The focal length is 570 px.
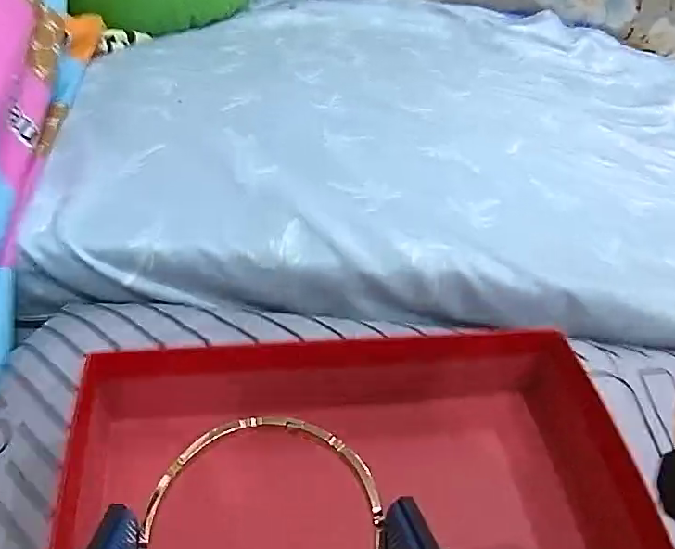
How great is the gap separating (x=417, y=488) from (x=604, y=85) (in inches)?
29.18

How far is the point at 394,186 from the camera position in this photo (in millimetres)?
417

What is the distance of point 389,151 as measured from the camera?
1.523ft

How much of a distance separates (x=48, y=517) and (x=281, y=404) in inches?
5.11

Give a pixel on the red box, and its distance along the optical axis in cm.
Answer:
(580, 410), 26.2 cm

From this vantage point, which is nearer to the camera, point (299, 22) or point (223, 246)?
point (223, 246)

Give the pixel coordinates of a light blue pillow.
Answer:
(442, 178)

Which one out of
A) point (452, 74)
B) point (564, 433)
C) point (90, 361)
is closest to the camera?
point (90, 361)

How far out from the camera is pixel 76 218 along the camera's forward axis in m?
0.356

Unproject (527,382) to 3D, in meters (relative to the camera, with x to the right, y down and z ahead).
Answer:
(0.109, 0.057, 0.307)

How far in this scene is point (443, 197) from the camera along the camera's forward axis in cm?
41.3

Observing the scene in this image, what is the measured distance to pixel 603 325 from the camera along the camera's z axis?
34.7 cm

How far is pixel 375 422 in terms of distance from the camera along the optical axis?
0.286 meters

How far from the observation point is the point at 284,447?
0.269 metres

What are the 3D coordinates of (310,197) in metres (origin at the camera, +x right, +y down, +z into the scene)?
(-0.018, -0.053, 0.391)

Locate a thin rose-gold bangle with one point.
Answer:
[163,503]

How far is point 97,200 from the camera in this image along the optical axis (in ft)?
1.231

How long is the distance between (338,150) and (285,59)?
266 millimetres

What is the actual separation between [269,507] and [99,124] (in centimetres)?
39.2
